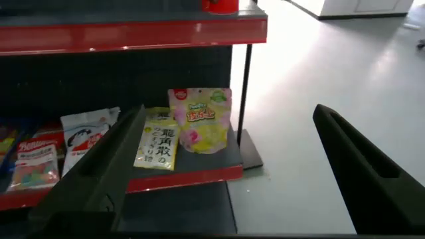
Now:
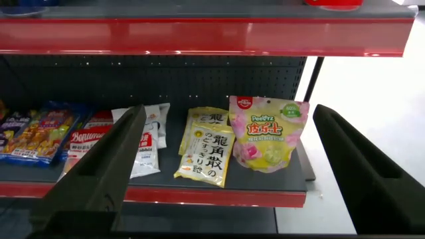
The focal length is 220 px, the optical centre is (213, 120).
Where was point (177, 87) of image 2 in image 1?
[124, 90]
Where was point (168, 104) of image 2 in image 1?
[117, 108]
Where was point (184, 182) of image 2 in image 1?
[137, 171]
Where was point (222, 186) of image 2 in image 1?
[172, 169]
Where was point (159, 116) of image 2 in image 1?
[109, 118]
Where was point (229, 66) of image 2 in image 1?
[169, 67]
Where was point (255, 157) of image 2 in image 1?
[197, 141]
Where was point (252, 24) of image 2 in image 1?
[163, 25]
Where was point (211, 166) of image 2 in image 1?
[161, 154]
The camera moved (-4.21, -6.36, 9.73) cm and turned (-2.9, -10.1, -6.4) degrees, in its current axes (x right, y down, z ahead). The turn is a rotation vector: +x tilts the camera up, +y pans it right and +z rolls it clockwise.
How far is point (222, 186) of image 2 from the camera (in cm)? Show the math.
Match in image 1: (172, 169)
Lens distortion: small
Without the rotation = (172, 169) rotated by (2.9, 10.1, 6.4) degrees = (207, 154)
Disparity in y = 154 − 186 = -32 px
Pixels from centre = 154 − 120 = 34 px
Depth = (focal length × move down − pixels from centre × move ahead) / disparity = (220 × (-6.36) − 34 × 9.73) / (-32) = (-1399.2 − 330.82) / (-32) = -1730.02 / (-32) = 54.1 cm
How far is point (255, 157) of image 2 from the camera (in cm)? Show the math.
Match in image 1: (197, 141)
Lens distortion: small
Without the rotation = (197, 141) rotated by (2.9, 10.1, 6.4) degrees = (234, 130)
Disparity in y = 130 − 157 = -27 px
Pixels from centre = 130 − 120 = 10 px
Depth = (focal length × move down − pixels from centre × move ahead) / disparity = (220 × (-6.36) − 10 × 9.73) / (-27) = (-1399.2 − 97.3) / (-27) = -1496.5 / (-27) = 55.4 cm
